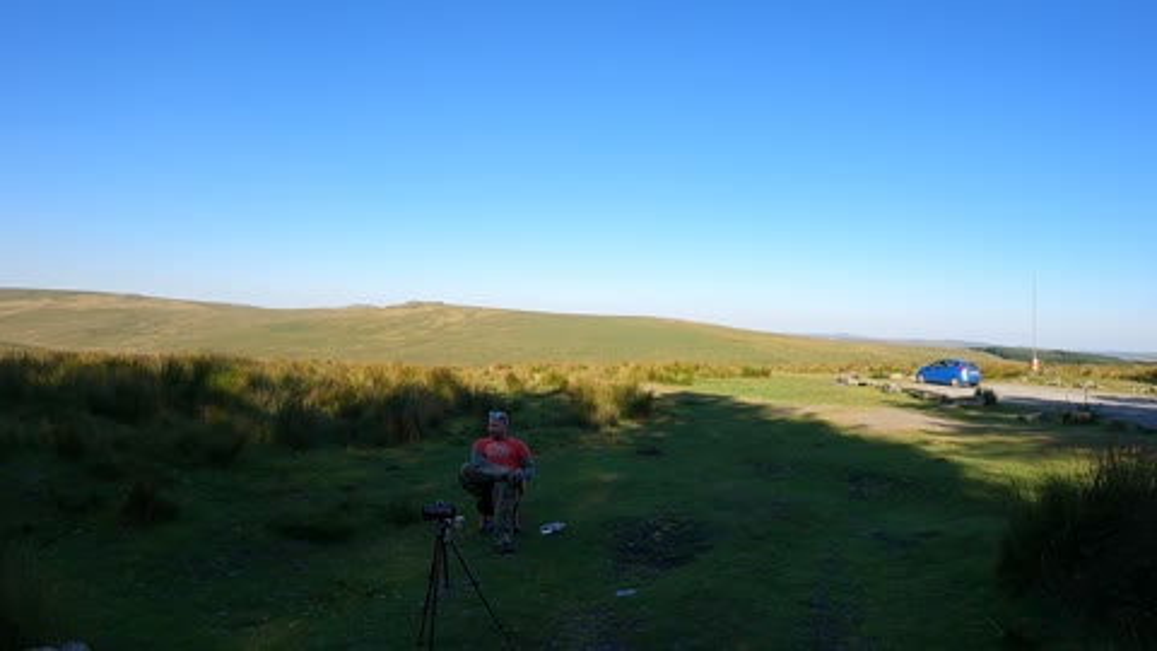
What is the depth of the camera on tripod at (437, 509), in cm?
622.3
